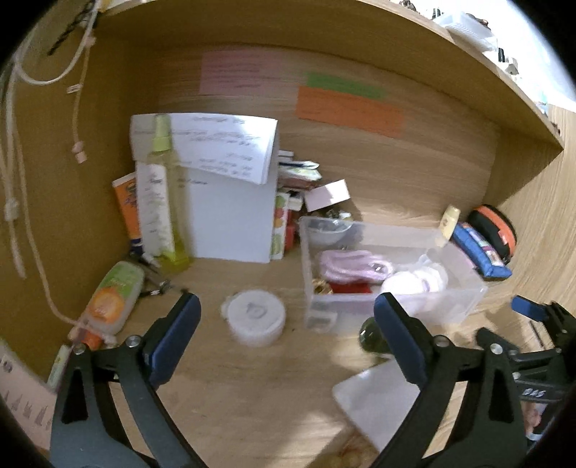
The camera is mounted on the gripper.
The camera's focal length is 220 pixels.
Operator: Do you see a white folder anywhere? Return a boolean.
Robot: True
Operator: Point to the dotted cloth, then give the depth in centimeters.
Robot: I don't see the dotted cloth anywhere in the frame.
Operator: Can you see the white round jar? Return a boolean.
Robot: True
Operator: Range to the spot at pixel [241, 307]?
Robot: 22.4 centimetres
